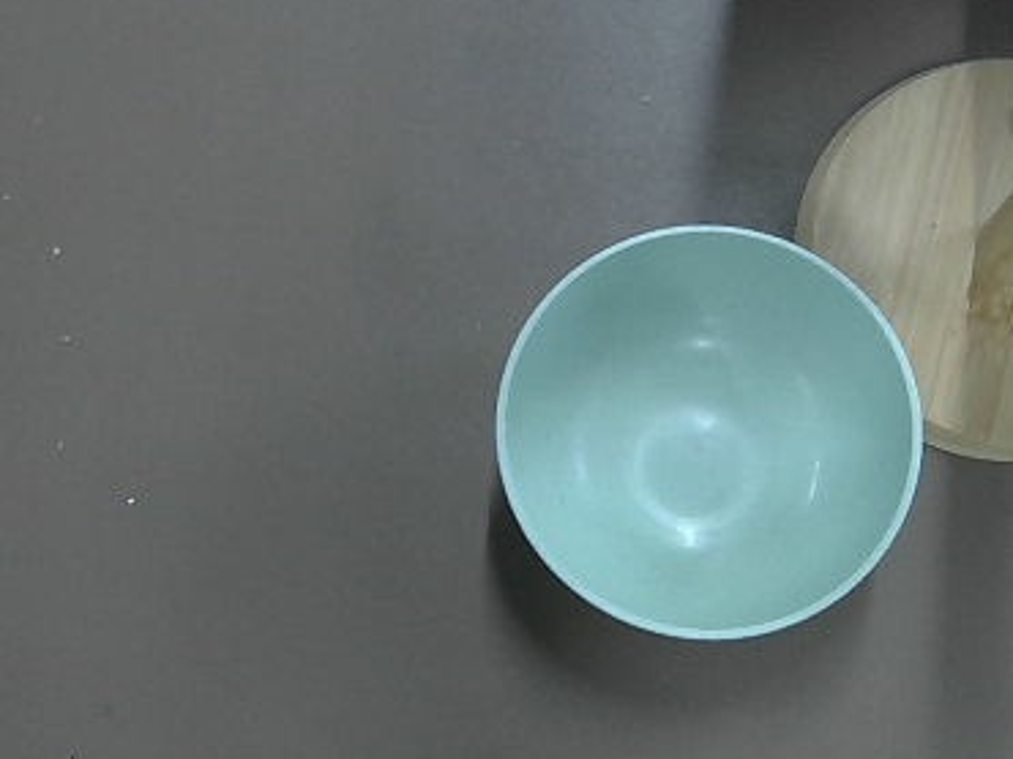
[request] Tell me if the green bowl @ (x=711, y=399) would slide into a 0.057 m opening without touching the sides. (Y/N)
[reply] N
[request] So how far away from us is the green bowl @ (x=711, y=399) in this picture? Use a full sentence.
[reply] From the lens, the green bowl @ (x=711, y=399) is about 44.7 cm away.
